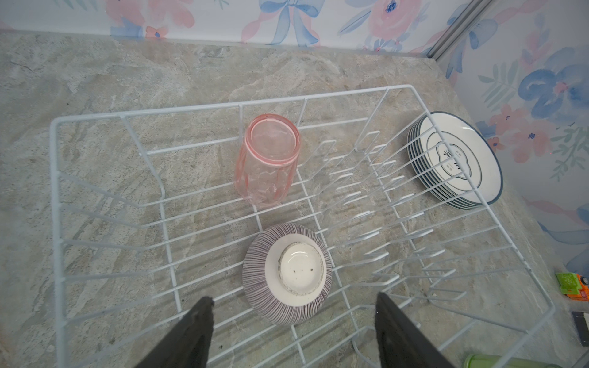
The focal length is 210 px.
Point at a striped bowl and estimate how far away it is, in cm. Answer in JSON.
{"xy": [287, 263], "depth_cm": 21.3}
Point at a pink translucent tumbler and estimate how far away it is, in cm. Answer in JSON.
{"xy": [271, 146], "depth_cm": 22.4}
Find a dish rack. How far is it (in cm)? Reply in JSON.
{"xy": [152, 215], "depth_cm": 27.0}
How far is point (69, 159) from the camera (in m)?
0.27
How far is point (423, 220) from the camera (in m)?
0.39
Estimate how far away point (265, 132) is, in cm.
22.9
